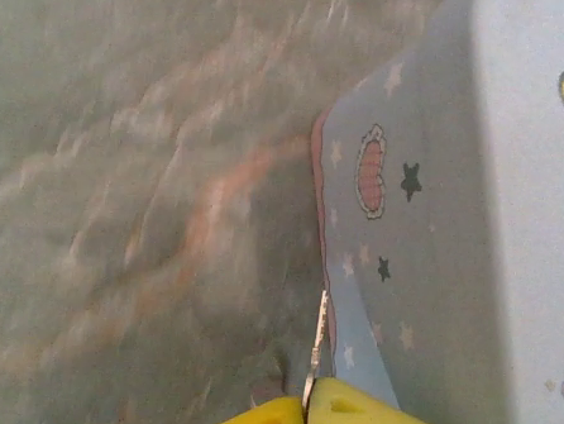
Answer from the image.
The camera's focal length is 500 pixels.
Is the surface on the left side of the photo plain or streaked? Streaked
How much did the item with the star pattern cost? The photo doesn't show a price, so I can't tell what it cost.
What's the distance from my viewpoint to the spot seen at x=315, y=346, in cm? Answer in a sentence. The spot seen at x=315, y=346 sits about 13.1 centimeters away.
How distant is the surface at x=87, y=411 from the spot seen at x=315, y=346, in cm? Tell me briefly. Around 5.7 centimeters, point to point.
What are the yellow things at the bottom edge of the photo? The gripper's fingers
